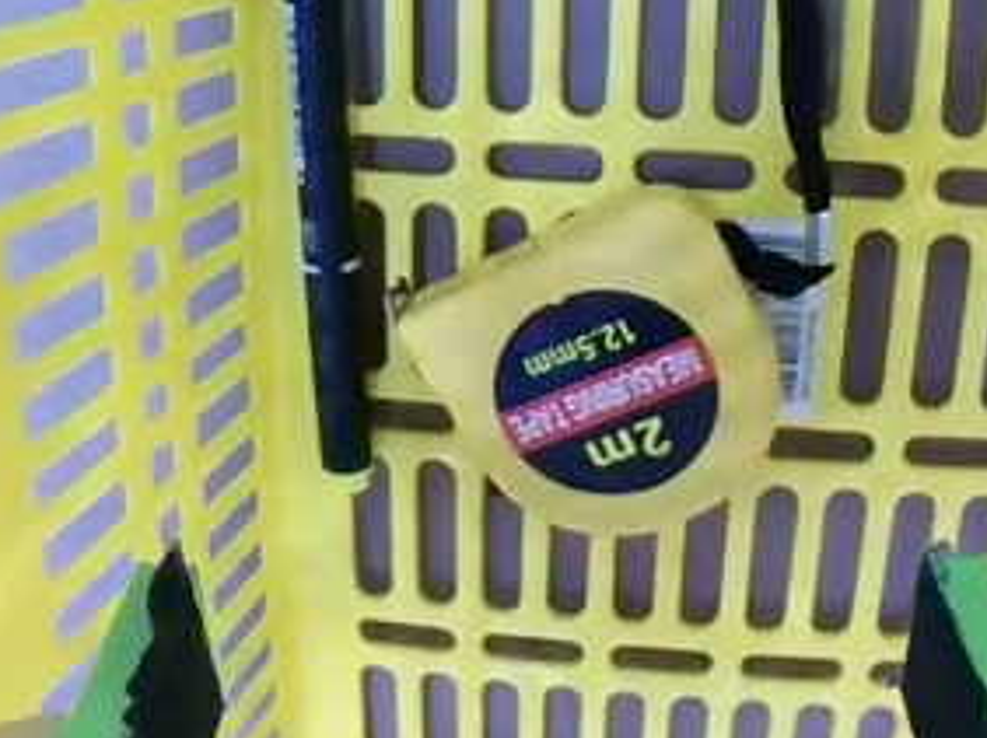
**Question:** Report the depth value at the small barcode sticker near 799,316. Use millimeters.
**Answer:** 234 millimeters.

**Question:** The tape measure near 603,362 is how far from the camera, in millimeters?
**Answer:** 219 millimeters.

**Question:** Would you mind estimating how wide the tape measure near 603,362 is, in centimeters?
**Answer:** 5.7 centimeters.

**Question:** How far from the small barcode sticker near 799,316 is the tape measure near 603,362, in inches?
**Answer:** 1.6 inches.

